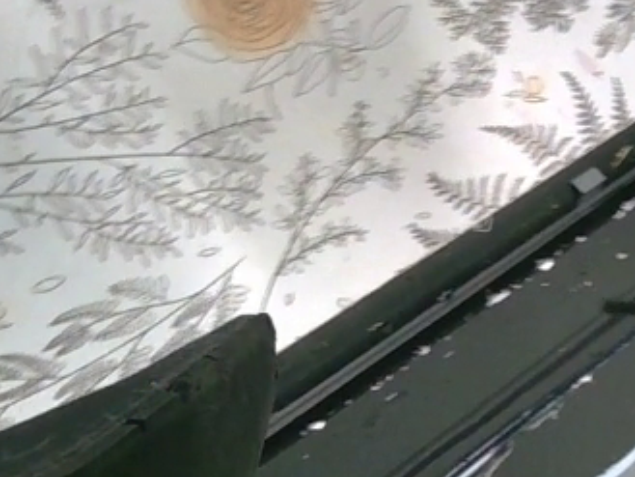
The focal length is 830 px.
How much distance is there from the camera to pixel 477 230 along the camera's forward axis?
12.79 inches

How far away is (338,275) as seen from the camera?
303 mm

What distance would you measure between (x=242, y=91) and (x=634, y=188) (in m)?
0.184

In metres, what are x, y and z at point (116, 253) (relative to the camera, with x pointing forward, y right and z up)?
(0.271, -0.059, -0.005)

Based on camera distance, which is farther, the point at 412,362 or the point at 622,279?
the point at 622,279

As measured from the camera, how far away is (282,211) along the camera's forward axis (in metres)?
0.289

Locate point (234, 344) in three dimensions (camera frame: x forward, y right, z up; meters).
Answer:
(0.136, -0.012, -0.017)

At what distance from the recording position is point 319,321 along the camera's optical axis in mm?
304

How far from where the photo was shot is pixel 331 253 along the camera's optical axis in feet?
0.983

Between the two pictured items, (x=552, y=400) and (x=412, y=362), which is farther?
(x=552, y=400)

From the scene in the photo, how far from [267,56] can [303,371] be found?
11.2 cm

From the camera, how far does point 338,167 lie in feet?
0.961

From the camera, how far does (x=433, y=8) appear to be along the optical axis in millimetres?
292

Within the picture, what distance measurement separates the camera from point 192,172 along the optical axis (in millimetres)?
274

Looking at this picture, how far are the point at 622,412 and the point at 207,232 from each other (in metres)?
0.219

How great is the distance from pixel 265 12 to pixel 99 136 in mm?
63

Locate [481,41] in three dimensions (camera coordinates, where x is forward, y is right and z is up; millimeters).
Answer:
(302, 61, 73)

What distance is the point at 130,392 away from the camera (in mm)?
111

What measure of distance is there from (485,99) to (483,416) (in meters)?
0.133

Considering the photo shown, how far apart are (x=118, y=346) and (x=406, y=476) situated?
0.422 ft
